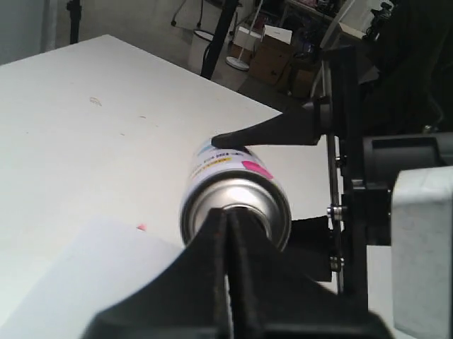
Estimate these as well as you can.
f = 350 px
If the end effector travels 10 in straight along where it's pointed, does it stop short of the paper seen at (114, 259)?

nope

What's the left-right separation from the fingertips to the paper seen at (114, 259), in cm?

9.7 cm left

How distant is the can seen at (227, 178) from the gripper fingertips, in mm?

38 mm

